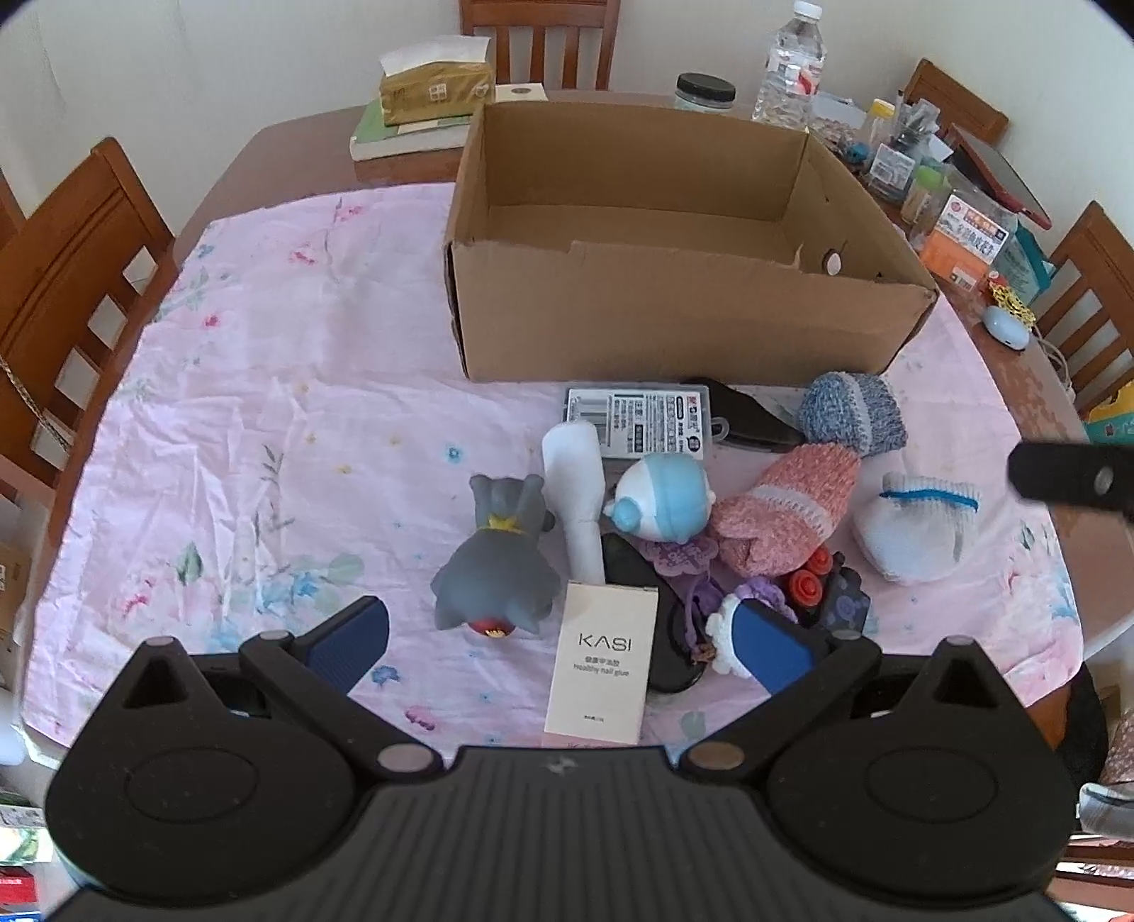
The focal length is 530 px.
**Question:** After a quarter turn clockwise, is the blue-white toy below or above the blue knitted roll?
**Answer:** above

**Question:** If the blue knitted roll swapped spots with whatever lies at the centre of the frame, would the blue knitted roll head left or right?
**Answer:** left

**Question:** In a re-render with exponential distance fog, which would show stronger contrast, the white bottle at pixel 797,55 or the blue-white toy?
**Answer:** the blue-white toy

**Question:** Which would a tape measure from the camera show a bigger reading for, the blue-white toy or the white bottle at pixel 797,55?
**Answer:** the white bottle

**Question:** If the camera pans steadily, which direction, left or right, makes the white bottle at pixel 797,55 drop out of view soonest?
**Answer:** left

